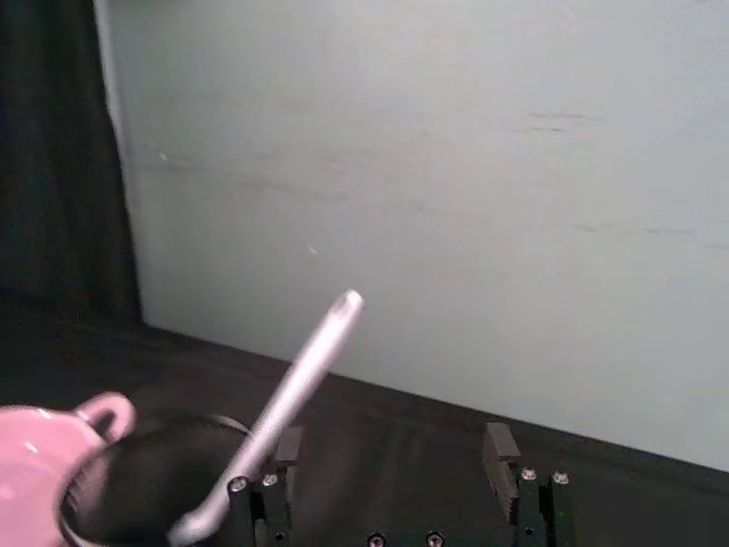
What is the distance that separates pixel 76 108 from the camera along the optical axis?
2.631ft

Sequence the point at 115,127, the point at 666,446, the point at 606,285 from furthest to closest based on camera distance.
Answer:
the point at 115,127 → the point at 666,446 → the point at 606,285

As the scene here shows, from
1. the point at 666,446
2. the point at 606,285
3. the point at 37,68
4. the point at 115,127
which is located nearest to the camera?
the point at 606,285

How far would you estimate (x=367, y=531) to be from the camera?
0.307m

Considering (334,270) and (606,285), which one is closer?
(606,285)

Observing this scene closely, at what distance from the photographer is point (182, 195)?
33.92 inches

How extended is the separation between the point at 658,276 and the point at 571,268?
11.4 cm

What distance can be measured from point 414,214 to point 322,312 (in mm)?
252

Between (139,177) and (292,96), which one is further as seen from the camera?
(139,177)

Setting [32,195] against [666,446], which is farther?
[32,195]

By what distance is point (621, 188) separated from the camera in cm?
60.7

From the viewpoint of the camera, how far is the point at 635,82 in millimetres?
567

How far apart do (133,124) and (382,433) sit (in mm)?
779

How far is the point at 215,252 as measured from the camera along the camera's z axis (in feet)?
2.864

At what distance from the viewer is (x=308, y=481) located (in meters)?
0.347

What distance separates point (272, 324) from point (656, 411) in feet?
2.181

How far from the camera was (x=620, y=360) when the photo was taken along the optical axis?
675 millimetres

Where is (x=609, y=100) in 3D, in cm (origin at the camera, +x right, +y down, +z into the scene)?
(32.2, -22.8, 58.2)

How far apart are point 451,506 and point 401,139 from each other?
0.523 meters

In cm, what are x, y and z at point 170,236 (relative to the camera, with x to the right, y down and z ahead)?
(-39.1, -7.7, 90.2)

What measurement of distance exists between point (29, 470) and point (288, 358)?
23.62 inches

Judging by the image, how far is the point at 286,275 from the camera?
0.831 m

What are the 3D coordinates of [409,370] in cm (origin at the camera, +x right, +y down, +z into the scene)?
(8.1, 17.3, 80.3)
